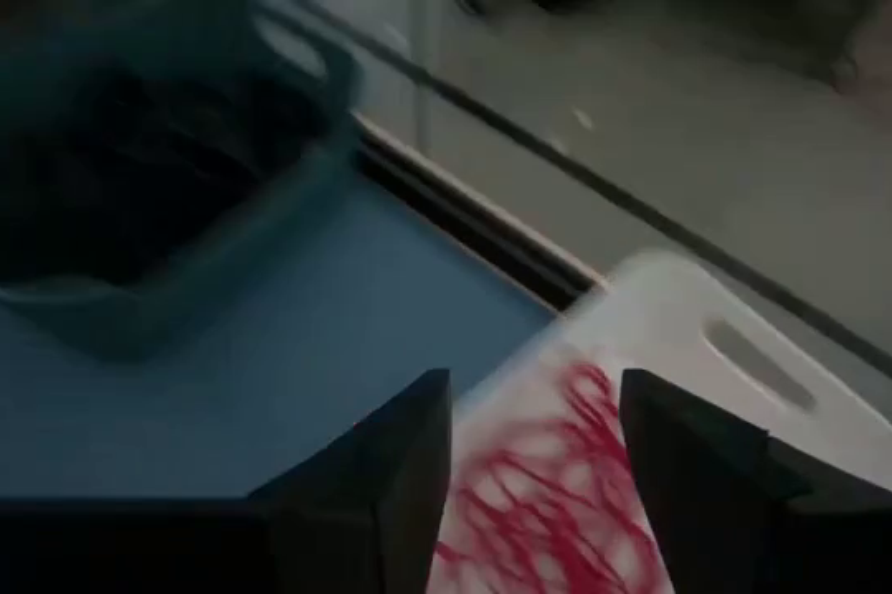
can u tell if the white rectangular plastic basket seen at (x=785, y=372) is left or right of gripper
right
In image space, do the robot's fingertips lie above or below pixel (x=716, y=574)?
above
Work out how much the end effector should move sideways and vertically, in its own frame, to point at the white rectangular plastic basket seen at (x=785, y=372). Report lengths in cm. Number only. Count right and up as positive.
[11.6, -5.5]
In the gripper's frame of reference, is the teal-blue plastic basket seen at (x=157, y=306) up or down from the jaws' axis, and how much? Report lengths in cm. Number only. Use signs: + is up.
-2.9
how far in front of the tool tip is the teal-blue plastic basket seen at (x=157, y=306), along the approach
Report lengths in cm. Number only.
12.2
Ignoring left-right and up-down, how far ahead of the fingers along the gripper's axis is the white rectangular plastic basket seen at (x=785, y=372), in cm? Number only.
11.0
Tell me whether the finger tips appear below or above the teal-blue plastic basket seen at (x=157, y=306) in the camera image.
below
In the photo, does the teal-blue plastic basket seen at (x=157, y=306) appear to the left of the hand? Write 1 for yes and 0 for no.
1
